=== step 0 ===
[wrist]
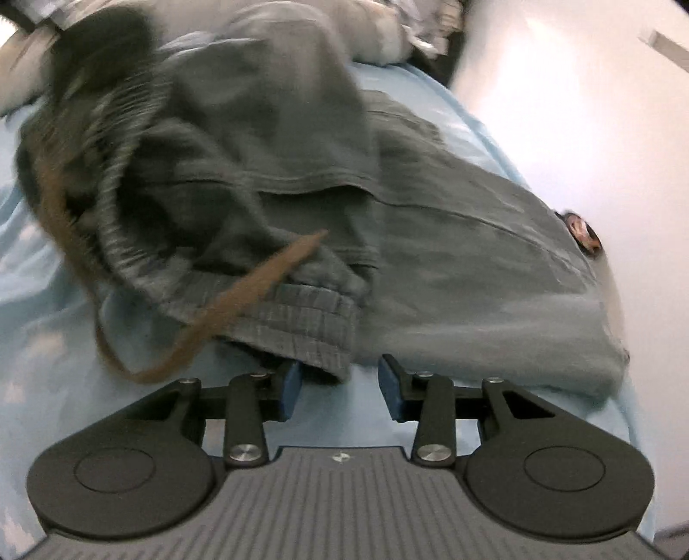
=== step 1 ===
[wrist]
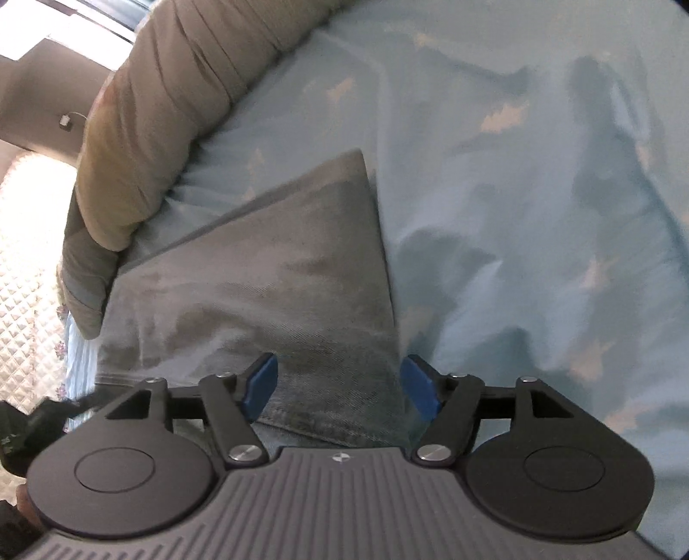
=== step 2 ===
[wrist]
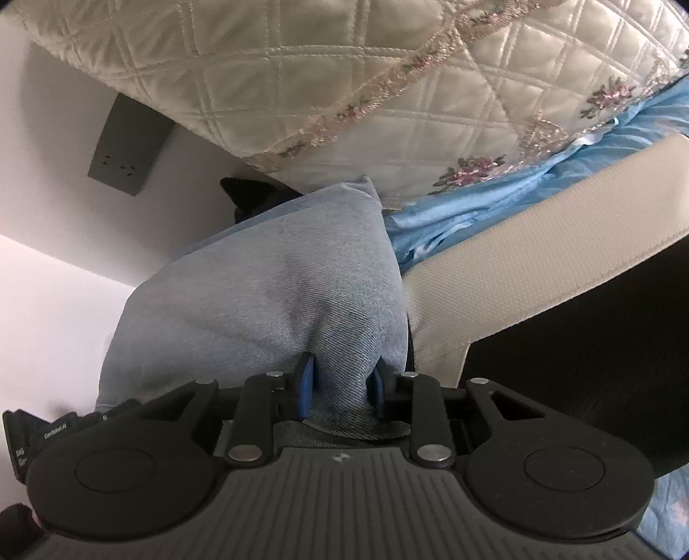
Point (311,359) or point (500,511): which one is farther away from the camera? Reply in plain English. Between point (311,359) and point (500,511), the greater distance from the camera belongs to point (311,359).
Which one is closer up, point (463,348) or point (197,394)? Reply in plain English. In the comparison between point (463,348) and point (197,394), the closer to the camera is point (197,394).
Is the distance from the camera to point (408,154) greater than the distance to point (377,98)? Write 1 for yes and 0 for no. 1
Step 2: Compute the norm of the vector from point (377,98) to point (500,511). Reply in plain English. The estimated distance from point (500,511) to point (377,98) is 20 cm.
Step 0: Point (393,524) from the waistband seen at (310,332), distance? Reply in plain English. The actual distance between point (393,524) and the waistband seen at (310,332) is close to 11 cm.
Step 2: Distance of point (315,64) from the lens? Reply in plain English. Point (315,64) lies at roughly 15 cm from the camera.
